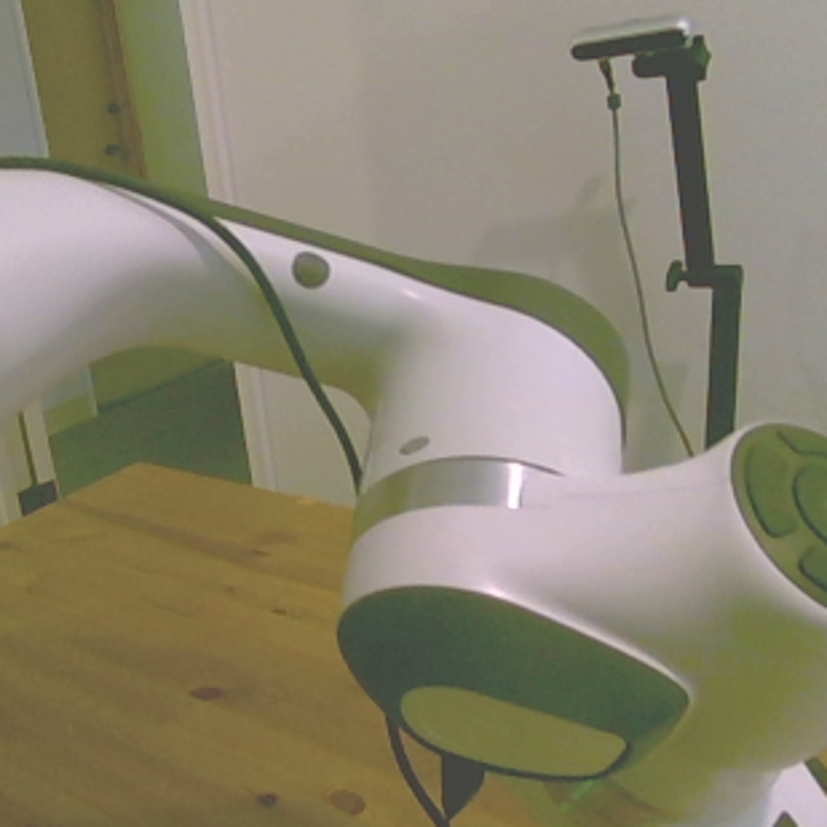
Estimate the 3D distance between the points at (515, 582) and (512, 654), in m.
0.02
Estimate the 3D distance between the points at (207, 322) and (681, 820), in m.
0.24
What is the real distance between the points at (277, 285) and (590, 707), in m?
0.17
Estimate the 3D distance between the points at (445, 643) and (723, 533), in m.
0.09
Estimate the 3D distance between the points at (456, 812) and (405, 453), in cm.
29.0
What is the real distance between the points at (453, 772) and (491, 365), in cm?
26.9
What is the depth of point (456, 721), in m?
0.33
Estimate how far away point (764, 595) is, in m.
0.29
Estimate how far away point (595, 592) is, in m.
0.31
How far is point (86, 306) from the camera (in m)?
0.35
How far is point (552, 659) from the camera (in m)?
0.31
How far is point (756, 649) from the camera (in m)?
0.30
